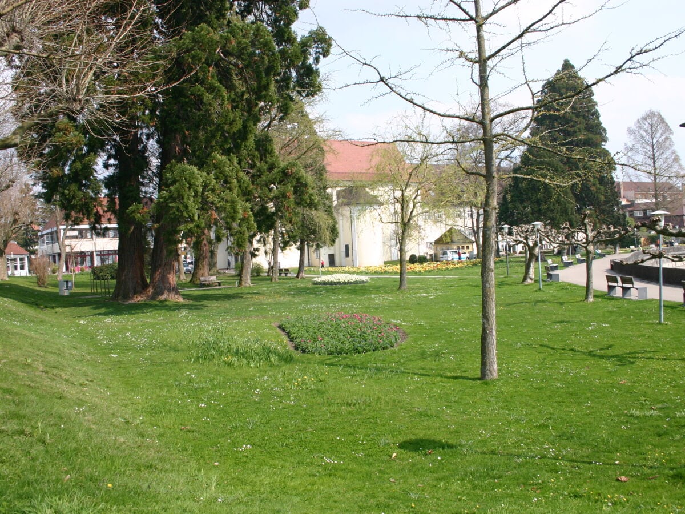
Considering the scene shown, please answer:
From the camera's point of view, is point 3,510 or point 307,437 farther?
point 307,437

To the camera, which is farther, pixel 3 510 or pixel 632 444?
pixel 632 444

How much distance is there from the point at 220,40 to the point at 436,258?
4617 cm

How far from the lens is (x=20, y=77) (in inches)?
446

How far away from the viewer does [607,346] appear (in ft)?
39.9

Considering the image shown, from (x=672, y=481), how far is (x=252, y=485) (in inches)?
159

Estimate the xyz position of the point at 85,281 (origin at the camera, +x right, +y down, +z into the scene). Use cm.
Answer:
(-2372, 224, 5184)

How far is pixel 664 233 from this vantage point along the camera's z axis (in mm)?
5949

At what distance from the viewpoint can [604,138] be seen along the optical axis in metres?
55.8

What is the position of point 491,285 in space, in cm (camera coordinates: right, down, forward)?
(255, 49, 956)

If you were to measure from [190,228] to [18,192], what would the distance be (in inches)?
1087

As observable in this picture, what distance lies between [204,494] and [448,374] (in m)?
6.38

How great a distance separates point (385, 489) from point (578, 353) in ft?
25.2

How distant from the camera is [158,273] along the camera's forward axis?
86.4 feet

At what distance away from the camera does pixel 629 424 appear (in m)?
7.21

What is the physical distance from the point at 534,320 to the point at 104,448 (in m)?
13.3

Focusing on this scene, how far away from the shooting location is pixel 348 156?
225ft

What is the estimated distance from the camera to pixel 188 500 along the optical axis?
4852mm

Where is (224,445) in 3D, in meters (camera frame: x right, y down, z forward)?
(-1.48, 2.35, 7.00)

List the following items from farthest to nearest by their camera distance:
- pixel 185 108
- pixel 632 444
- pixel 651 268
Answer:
pixel 651 268 > pixel 185 108 > pixel 632 444

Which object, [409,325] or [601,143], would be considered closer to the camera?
[409,325]

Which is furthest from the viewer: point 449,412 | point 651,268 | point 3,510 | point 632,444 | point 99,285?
point 99,285

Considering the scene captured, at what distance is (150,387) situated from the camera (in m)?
9.85
